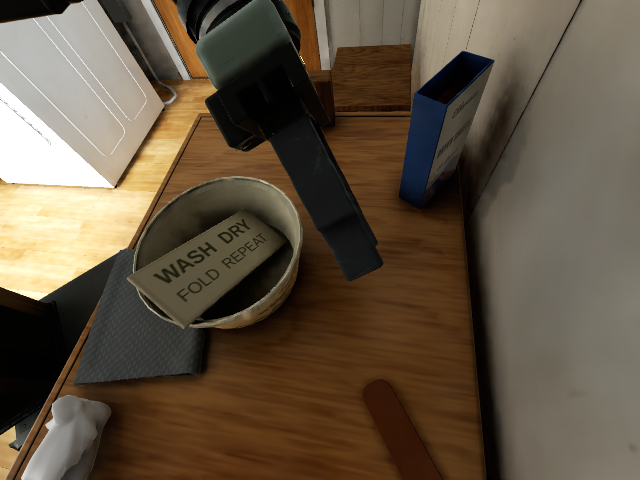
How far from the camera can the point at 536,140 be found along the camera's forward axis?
0.252 meters

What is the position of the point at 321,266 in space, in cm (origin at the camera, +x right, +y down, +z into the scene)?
(0.2, 3.4, 38.7)

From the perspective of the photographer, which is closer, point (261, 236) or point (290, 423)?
point (290, 423)

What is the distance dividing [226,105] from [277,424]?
0.295 meters

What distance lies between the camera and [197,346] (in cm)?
34.4

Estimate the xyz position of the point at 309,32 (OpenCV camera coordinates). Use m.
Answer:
(-0.059, -1.165, 1.701)

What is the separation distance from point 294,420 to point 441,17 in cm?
98.5

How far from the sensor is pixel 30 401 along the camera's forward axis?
0.797 m

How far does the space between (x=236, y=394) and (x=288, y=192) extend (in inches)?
10.82

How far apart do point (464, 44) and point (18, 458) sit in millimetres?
833

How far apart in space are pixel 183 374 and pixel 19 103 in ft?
4.841

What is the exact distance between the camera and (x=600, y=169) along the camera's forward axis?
0.176 meters

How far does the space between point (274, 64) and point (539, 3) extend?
270 millimetres

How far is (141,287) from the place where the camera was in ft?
0.937

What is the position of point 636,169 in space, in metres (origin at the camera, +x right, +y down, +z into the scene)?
(0.157, -0.035, 0.151)

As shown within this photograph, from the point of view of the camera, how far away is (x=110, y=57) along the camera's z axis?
4.986ft

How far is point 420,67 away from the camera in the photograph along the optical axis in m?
1.269

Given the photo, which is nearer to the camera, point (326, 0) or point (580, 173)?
point (580, 173)

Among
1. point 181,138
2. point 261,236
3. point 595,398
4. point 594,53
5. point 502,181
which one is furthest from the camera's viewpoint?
point 181,138

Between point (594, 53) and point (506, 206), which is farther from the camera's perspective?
point (506, 206)

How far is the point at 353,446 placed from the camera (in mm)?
288

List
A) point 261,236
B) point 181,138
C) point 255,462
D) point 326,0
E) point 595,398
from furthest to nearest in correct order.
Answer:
1. point 181,138
2. point 326,0
3. point 261,236
4. point 255,462
5. point 595,398

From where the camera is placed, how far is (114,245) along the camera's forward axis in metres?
1.423
